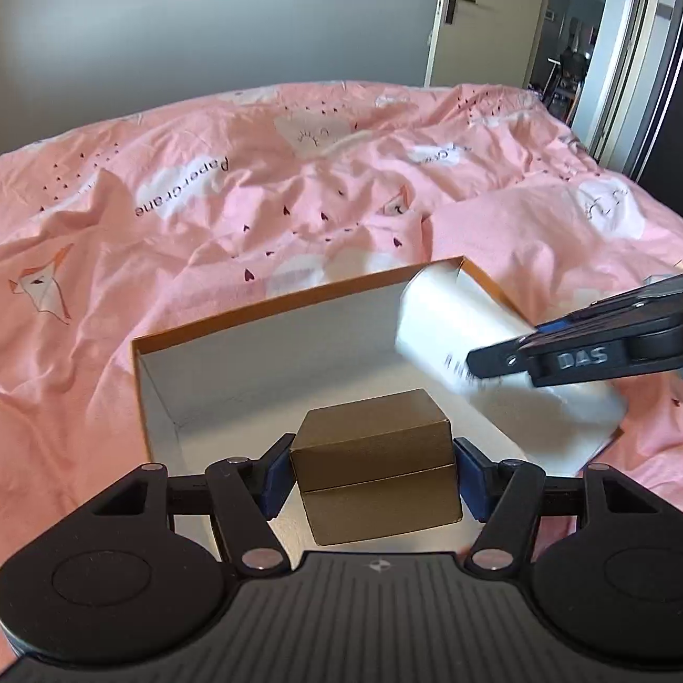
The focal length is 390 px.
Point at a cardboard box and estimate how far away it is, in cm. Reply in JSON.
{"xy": [375, 463], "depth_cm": 12.9}
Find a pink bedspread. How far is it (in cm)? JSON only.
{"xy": [107, 233], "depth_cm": 45.3}
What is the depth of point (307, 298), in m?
0.298
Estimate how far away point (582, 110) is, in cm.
263.0
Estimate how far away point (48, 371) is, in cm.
29.1
